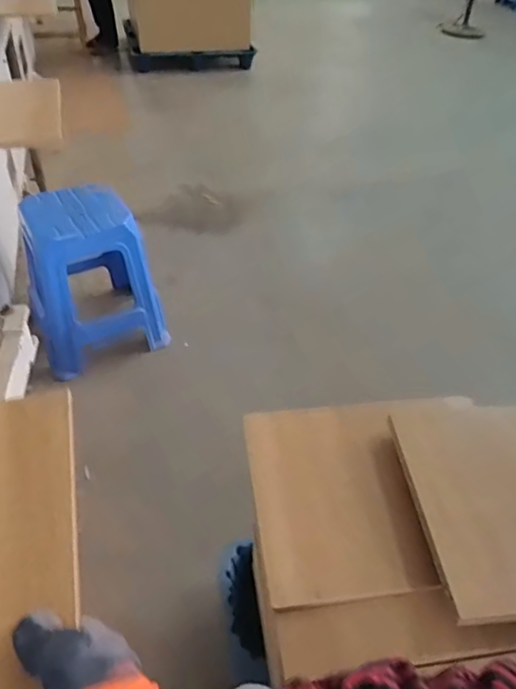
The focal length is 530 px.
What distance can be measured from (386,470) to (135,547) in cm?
93.3

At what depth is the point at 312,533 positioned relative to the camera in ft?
2.48

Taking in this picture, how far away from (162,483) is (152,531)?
13.3cm

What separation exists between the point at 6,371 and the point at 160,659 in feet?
2.89

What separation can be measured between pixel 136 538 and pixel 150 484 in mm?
150

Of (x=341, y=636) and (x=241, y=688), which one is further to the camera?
(x=341, y=636)

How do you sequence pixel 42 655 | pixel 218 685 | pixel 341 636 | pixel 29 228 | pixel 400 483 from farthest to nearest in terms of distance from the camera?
1. pixel 29 228
2. pixel 218 685
3. pixel 400 483
4. pixel 341 636
5. pixel 42 655

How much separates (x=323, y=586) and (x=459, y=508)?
221 mm

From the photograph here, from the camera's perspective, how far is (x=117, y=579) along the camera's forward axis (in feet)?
4.82

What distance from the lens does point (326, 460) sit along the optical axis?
0.84 m

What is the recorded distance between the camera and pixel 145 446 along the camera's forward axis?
1544mm

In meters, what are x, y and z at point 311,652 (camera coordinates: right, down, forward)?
(0.067, 0.388, 0.665)

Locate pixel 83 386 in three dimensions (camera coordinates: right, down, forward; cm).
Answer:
(-52.5, 12.5, 158.7)

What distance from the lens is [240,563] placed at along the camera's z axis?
1.10 metres

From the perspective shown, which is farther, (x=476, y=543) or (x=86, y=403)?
(x=86, y=403)

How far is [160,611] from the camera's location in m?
1.42

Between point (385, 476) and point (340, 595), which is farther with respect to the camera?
point (385, 476)

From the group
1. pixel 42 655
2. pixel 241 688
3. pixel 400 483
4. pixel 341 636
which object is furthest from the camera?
pixel 400 483

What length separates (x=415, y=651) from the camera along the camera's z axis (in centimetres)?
67.8

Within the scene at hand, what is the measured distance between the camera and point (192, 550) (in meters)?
1.48

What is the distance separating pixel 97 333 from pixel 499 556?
1.24m

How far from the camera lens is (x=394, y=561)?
0.73 meters

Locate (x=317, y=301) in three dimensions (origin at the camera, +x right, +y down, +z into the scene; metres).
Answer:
(0.195, -0.141, 1.729)
